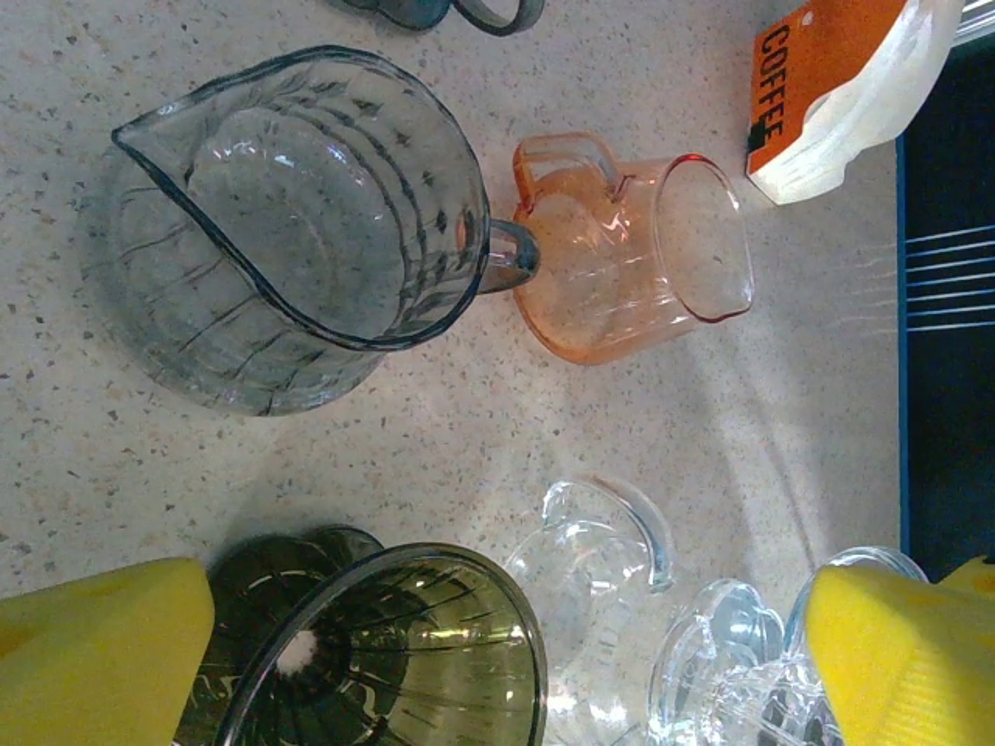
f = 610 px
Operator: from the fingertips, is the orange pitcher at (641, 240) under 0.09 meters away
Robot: no
